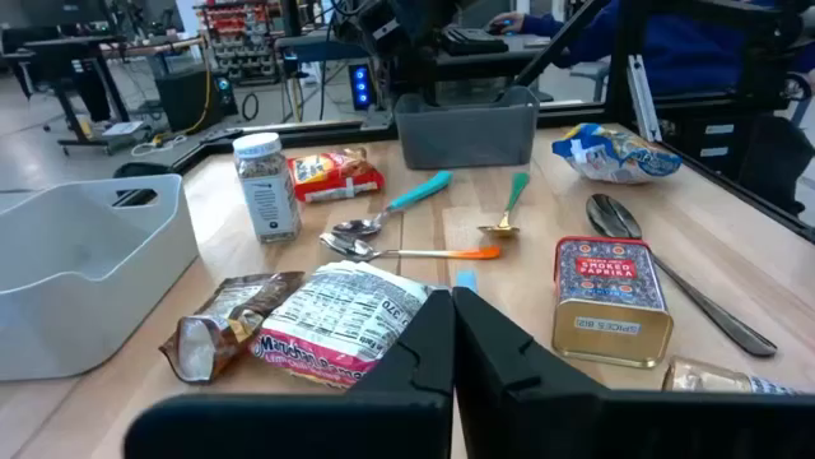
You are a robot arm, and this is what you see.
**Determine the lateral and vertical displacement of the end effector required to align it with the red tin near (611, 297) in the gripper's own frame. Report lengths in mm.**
Right 111 mm, then down 67 mm

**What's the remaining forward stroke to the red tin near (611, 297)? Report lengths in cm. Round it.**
13 cm

